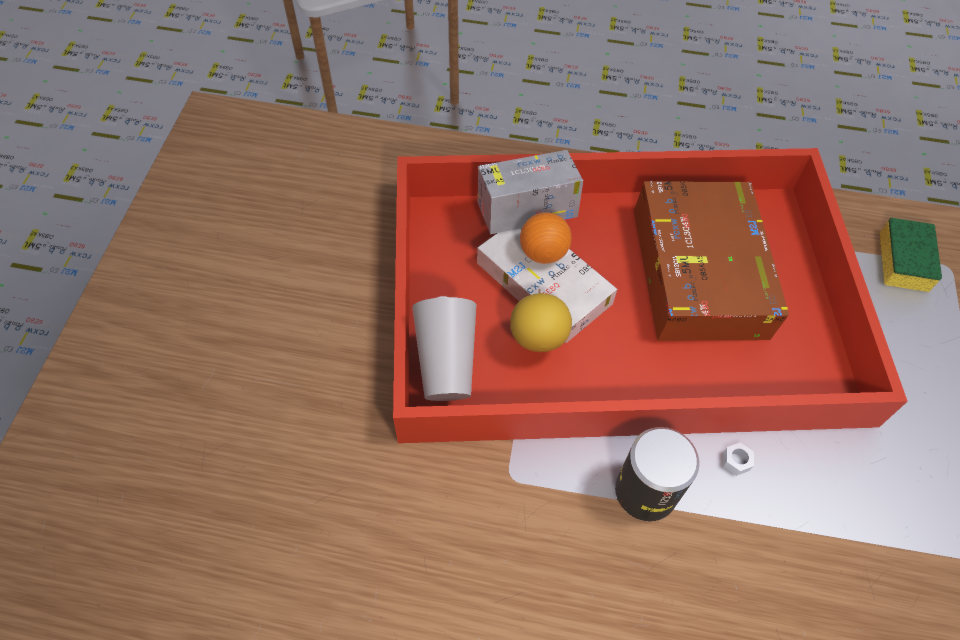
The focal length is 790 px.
Weighing the cup at pixel (445, 346) against the sponge at pixel (910, 254) for camera distance, the nearer is the cup.
The camera sees the box at pixel (528, 190) at a depth of 103.7cm.
Comparing the surface at (790, 4) with the surface at (465, 311), the object at greater depth is the surface at (790, 4).
Looking through the camera, the nut at pixel (743, 453) is about 96.1cm away.
Of the two, the surface at (831, 136) and the surface at (446, 298), the farther is the surface at (831, 136).
The range from the camera to the surface at (653, 359) is 103.4cm.
From where the picture was taken, the surface at (511, 370) is about 102.2cm away.
